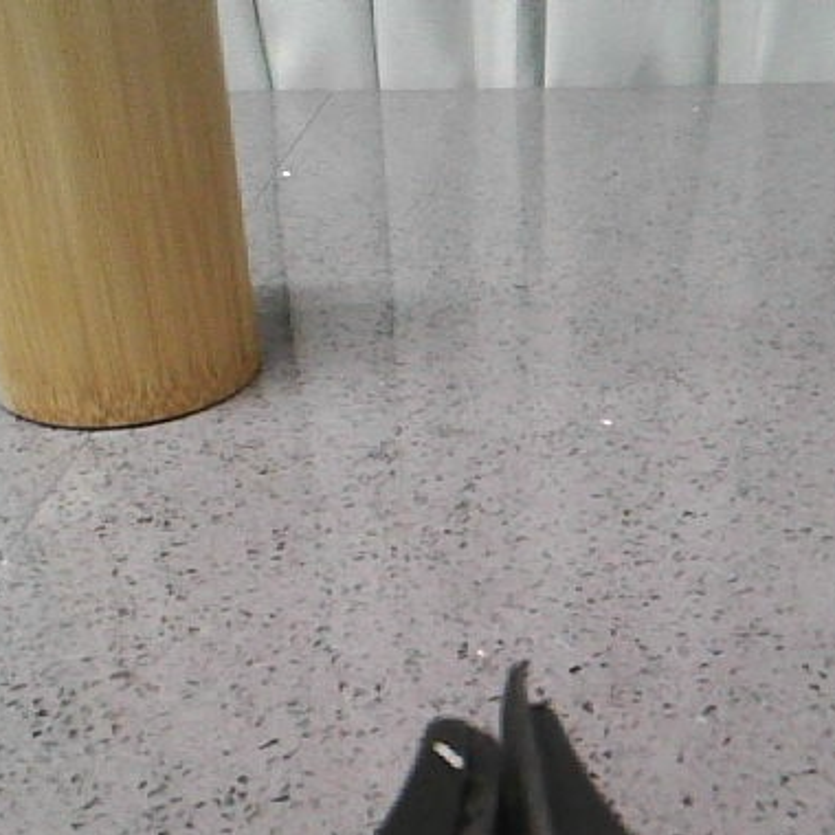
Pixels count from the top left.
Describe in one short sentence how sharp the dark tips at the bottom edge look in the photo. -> The dark tips look blurry and out of focus.
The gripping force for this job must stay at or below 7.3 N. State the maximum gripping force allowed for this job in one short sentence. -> The maximum gripping force allowed is 7.3 N.
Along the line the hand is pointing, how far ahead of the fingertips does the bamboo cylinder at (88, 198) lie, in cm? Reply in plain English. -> About 19.0 centimetres, forward only.
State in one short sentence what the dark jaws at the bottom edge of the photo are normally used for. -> They are normally used to grip and hold objects.
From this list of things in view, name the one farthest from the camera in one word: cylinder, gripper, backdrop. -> Backdrop
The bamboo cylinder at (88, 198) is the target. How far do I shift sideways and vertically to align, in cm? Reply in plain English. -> Go 10.3 centimetres to the left and 4.6 centimetres up.
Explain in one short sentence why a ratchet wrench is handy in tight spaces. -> It can turn a fastener with short back-and-forth strokes without being lifted off and repositioned.
